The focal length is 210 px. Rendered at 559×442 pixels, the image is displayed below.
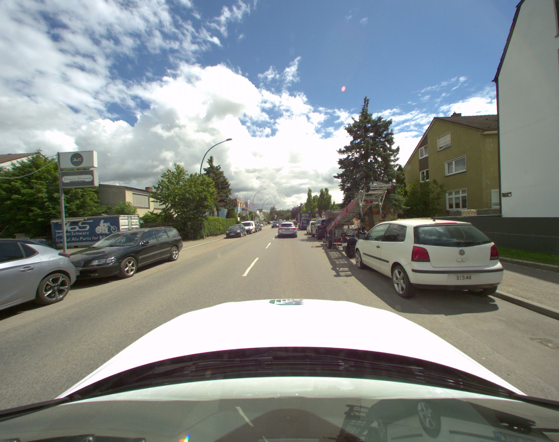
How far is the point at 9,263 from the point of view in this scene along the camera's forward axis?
3716mm

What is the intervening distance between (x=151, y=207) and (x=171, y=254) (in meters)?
23.2

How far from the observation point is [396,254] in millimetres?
4222

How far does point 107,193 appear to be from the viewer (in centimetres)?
2344

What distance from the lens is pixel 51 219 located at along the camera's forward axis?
1888 centimetres

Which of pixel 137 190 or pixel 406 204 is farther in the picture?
pixel 137 190

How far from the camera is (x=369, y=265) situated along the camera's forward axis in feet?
18.5

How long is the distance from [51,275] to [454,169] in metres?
26.1

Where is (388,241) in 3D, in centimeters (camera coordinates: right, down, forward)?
(234, 47, 467)

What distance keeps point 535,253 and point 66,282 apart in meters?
12.3

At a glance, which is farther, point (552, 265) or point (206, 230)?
point (206, 230)

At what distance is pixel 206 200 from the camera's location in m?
21.2

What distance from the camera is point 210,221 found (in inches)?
910

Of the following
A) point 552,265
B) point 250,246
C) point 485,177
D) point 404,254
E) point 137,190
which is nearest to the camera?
point 404,254

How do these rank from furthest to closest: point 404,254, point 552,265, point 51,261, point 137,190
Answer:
point 137,190 > point 552,265 > point 51,261 > point 404,254

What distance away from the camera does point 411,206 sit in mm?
20642

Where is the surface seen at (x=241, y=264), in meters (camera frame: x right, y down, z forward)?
(-1.52, 1.60, 7.64)

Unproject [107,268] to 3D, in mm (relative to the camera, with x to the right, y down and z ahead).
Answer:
(-4783, 1295, 5679)

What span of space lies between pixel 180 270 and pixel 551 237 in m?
11.3

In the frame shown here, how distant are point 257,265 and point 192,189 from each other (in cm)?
1403

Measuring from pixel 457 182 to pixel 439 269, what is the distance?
2058cm

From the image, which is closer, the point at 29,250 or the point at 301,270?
the point at 29,250

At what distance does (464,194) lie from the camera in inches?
721
